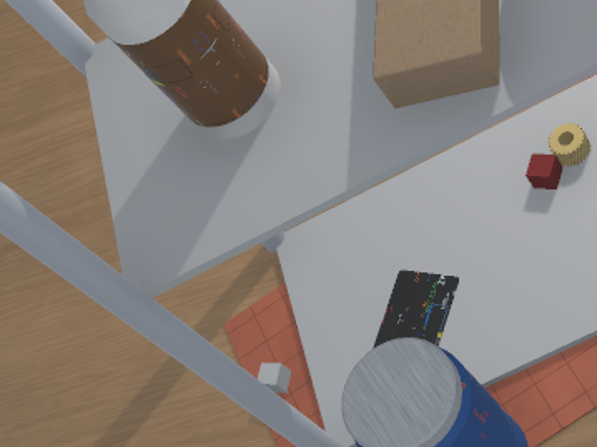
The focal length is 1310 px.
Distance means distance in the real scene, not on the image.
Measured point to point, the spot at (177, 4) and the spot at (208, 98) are 0.070m apart.
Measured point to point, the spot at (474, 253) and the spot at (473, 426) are 0.217m apart.
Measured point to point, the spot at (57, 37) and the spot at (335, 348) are 0.325m apart.
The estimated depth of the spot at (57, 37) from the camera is 0.880m.
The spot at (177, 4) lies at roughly 0.720m from the camera.
